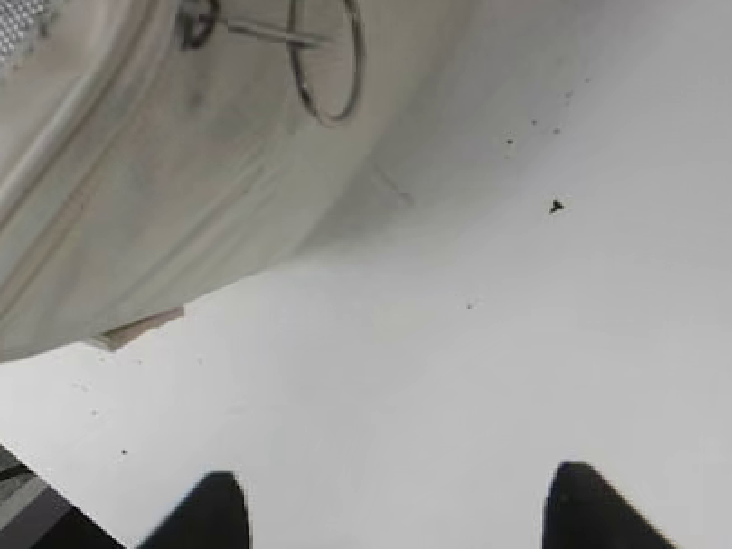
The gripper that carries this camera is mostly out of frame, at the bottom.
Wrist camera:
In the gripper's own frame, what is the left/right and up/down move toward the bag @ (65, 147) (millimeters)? left by 49 mm, up by 47 mm
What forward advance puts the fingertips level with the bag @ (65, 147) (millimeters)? 36 mm
